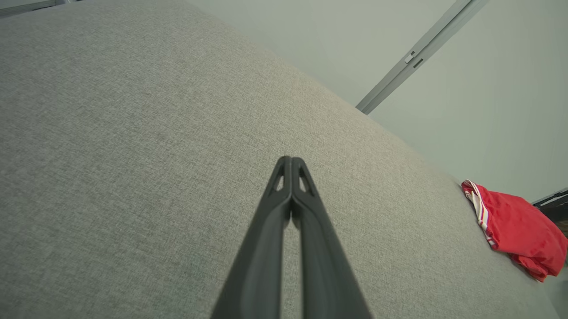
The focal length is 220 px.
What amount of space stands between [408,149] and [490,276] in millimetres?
253

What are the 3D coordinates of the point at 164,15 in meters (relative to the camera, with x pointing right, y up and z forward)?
(-0.174, 0.197, 0.306)

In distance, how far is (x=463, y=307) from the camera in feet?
0.82

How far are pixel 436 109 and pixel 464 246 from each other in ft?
1.93

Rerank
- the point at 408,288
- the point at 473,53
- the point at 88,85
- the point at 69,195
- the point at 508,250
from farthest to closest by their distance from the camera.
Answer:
the point at 473,53
the point at 508,250
the point at 408,288
the point at 88,85
the point at 69,195

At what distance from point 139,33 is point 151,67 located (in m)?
0.07

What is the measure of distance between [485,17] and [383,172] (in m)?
0.65

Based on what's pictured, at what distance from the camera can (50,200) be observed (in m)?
0.13

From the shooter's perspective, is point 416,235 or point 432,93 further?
point 432,93

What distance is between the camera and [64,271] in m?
0.11

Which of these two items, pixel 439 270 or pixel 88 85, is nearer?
pixel 88 85

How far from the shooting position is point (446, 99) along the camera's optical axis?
73.7 cm

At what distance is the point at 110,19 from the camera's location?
24.9 centimetres

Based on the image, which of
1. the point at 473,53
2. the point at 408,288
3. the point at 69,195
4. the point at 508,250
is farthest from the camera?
the point at 473,53

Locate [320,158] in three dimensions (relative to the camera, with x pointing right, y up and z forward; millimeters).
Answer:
(45, -9, 272)

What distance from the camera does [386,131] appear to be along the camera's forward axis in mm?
460

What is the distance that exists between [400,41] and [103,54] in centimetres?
73.7

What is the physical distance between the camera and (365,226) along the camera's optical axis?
242mm

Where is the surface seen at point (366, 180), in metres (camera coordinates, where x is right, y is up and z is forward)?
(0.110, -0.040, 0.291)

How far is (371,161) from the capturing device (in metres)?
0.33

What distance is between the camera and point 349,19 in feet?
2.09

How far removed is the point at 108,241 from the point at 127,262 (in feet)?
0.06
